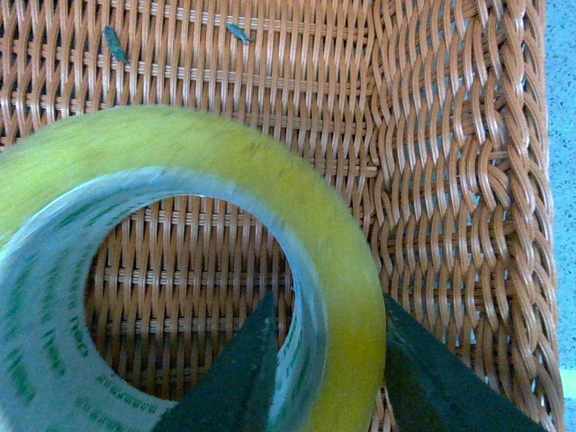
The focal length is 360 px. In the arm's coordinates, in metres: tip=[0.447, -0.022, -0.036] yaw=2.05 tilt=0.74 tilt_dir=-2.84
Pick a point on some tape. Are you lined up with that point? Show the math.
Tape: at (91, 168)
Where the gripper would land, going straight down: (316, 300)
Error right in the picture ≈ -0.055 m
Error up in the picture ≈ 0.028 m
Picture right, in the arm's axes = (cos(yaw), sin(yaw)) = (cos(2.05), sin(2.05)) = (-0.461, 0.887)
Picture up, in the arm's axes = (-sin(yaw), cos(yaw)) = (-0.887, -0.461)
Move = error right × picture right + error up × picture up = -0.055 × (-0.461, 0.887) + 0.028 × (-0.887, -0.461) = (0.001, -0.062) m
Goal = tip + move = (0.447, -0.022) + (0.001, -0.062) = (0.448, -0.084) m
Length of the move = √(0.001² + (-0.062)²) = 0.062 m
Lined up (within 0.02 m)? 0.062 ≥ 0.02, so no
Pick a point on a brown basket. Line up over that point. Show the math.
Brown basket: at (412, 101)
Where the gripper would land, going straight down: (316, 300)
Error right in the picture ≈ 0.043 m
Error up in the picture ≈ 0.076 m
Picture right, in the arm's axes = (cos(yaw), sin(yaw)) = (cos(2.05), sin(2.05)) = (-0.461, 0.887)
Picture up, in the arm's axes = (-sin(yaw), cos(yaw)) = (-0.887, -0.461)
Move = error right × picture right + error up × picture up = 0.043 × (-0.461, 0.887) + 0.076 × (-0.887, -0.461) = (-0.087, 0.003) m
Goal = tip + move = (0.447, -0.022) + (-0.087, 0.003) = (0.360, -0.019) m
Length of the move = √((-0.087)² + 0.003²) = 0.087 m
Already lined up (within 0.02 m)? 0.087 ≥ 0.02, so no
